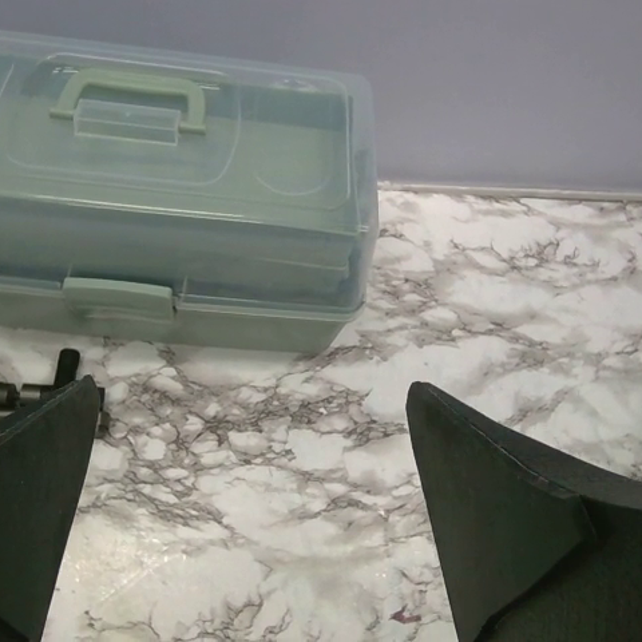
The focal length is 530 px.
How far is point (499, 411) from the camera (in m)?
0.559
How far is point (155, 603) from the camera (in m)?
0.443
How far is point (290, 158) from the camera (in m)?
0.409
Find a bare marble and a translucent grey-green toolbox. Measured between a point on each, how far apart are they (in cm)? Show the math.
Bare marble: at (252, 508), depth ≈ 48.7 cm
Translucent grey-green toolbox: at (52, 183), depth ≈ 38.0 cm
Gap in the image plane ≈ 30.7 cm
Depth gap = 48.7 - 38.0 = 10.7 cm
Total distance = √(gap in the image plane² + depth gap²) = √(30.7² + 10.7²) = 32.5 cm
